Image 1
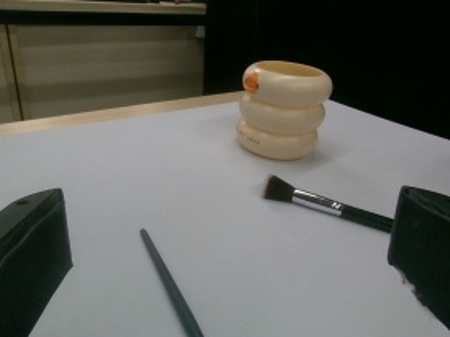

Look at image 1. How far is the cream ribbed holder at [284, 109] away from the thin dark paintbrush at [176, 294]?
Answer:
24.6 cm.
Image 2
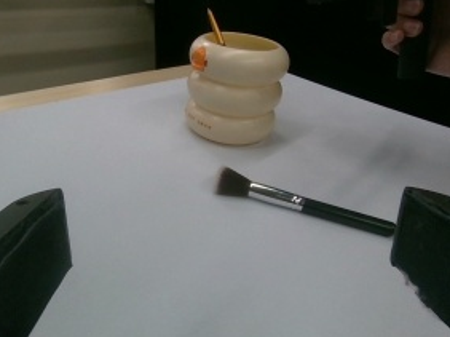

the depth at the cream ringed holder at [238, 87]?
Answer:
33.3 cm.
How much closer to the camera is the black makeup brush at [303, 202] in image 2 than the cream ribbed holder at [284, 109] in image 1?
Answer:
9.8 cm.
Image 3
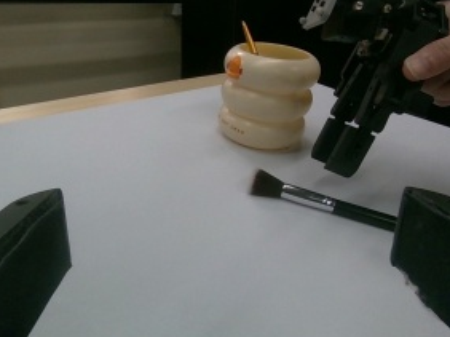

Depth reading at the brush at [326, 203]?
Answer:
29.5 cm.
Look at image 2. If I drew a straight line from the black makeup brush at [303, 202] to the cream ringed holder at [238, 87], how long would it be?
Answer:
12.8 cm.
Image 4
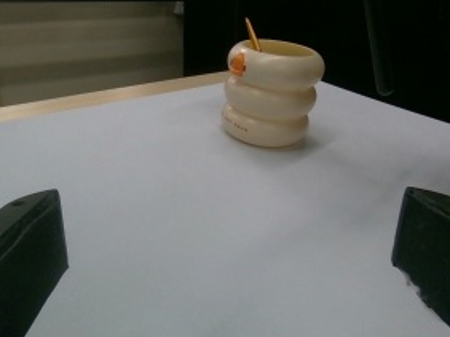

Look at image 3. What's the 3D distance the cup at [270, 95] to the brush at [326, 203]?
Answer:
12.5 cm.
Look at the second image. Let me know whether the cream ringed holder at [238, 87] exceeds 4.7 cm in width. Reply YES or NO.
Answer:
YES.
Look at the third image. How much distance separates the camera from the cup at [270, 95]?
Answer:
35.1 cm.
